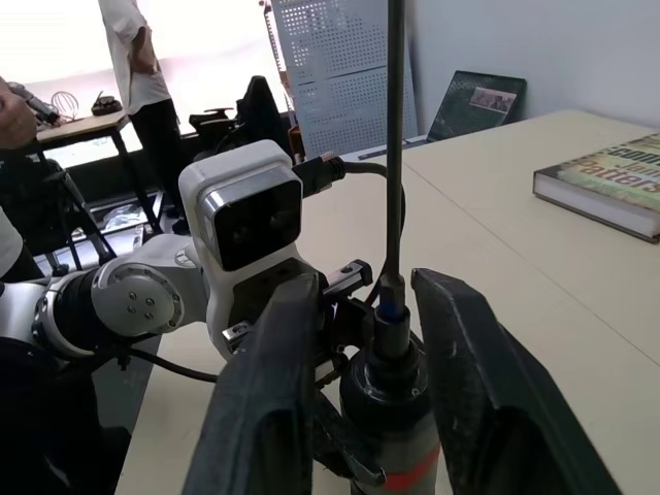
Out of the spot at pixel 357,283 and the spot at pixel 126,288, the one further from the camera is the spot at pixel 126,288.
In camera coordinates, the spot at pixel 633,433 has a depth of 0.25 metres.
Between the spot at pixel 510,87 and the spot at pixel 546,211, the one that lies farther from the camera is the spot at pixel 510,87.
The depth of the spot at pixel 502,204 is 0.54 metres.
